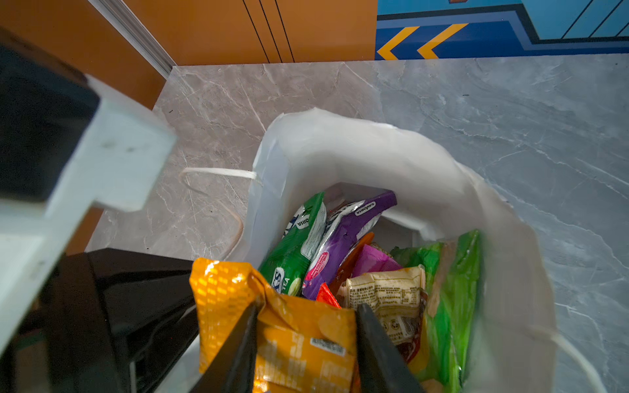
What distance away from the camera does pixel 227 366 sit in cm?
6.3

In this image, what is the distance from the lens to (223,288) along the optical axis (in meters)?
0.090

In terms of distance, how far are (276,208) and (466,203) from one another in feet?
0.448

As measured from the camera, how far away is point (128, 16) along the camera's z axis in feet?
1.828

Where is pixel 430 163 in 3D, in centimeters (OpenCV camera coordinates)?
(8.0, -1.6, 14.2)

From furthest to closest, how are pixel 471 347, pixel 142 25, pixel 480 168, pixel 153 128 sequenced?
pixel 142 25 → pixel 480 168 → pixel 471 347 → pixel 153 128

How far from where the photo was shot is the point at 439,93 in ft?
1.421

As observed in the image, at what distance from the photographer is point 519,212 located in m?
0.336

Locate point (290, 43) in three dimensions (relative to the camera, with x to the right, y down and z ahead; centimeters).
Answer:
(-4.0, -33.0, 53.1)

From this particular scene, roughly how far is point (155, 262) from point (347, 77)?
499 mm

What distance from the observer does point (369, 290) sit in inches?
7.80

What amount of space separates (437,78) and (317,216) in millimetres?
418

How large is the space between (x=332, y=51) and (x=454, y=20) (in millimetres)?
243

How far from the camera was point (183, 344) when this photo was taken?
0.405 feet

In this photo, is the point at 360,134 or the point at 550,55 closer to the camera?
the point at 360,134

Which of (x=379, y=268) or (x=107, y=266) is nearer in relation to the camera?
(x=107, y=266)

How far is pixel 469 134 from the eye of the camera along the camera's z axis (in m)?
0.393

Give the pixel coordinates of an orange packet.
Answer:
[231,289]
